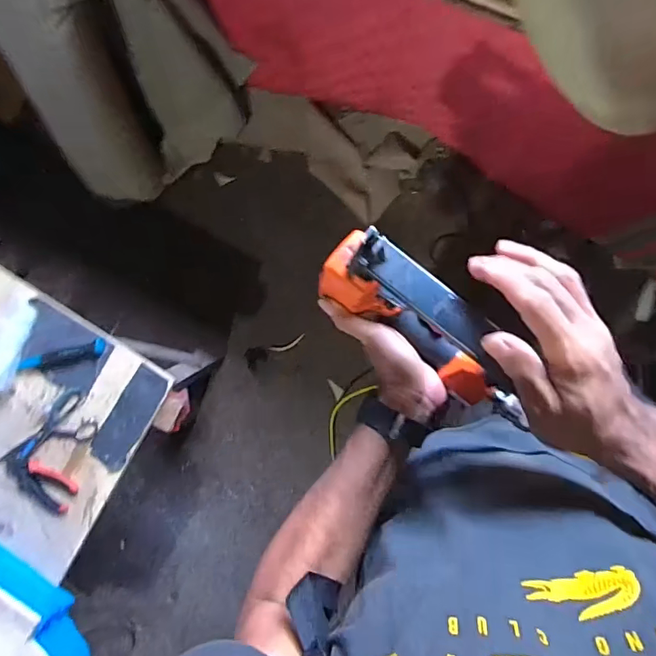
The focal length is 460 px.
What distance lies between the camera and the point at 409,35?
1186 millimetres

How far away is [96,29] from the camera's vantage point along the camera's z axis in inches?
41.19

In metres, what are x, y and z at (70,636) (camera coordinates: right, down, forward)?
(-0.535, 0.639, 0.892)

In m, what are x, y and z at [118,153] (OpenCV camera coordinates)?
(-0.632, -0.520, 1.342)

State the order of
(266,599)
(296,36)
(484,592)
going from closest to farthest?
(484,592) → (266,599) → (296,36)

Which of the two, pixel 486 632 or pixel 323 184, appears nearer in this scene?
pixel 486 632

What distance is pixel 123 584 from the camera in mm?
1455

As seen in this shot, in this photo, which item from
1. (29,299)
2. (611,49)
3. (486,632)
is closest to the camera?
(486,632)

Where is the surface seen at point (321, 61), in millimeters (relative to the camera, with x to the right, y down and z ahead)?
(-24, -741, 1302)

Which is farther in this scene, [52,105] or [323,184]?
[323,184]

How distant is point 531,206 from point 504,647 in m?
1.478

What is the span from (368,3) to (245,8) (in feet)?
1.024

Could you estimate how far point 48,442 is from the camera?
0.957 m

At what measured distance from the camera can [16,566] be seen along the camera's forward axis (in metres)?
0.882

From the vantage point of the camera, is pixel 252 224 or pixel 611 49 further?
pixel 252 224

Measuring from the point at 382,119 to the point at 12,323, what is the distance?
3.742ft

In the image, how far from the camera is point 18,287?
1.006m

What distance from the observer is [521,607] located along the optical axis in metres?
0.262

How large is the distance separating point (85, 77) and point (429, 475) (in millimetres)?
1188

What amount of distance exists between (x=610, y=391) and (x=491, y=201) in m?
1.295

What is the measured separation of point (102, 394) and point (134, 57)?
90.2 centimetres

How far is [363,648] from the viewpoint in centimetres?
24.9

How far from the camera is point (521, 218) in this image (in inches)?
59.76
